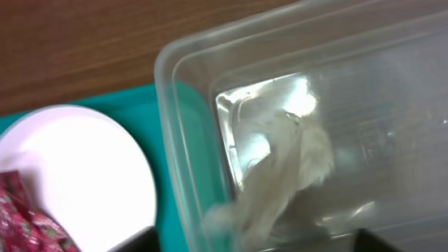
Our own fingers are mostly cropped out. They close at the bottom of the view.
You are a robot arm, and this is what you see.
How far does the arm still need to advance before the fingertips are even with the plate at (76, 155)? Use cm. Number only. 16.8
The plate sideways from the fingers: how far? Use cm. 18.6 to the left
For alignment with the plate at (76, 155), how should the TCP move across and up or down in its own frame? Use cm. 18.6 to the left, 5.1 down
